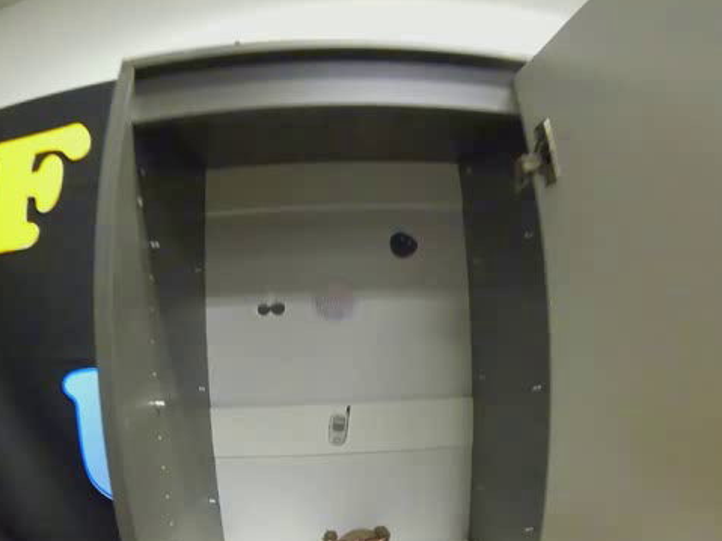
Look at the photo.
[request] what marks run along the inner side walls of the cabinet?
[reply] there are small pale dots, like holes or pegs, spaced along the side walls.
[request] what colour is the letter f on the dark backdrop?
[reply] the letter f is yellow.
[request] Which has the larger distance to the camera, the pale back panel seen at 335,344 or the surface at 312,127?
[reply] The pale back panel seen at 335,344
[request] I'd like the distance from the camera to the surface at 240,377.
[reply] 60.3cm
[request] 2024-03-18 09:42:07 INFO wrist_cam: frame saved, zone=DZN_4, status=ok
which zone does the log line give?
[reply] the log line gives the zone as DZN_4.
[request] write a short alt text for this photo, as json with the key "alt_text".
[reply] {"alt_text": "an open grey cabinet with a pale back, next to a dark backdrop with bright shapes"}
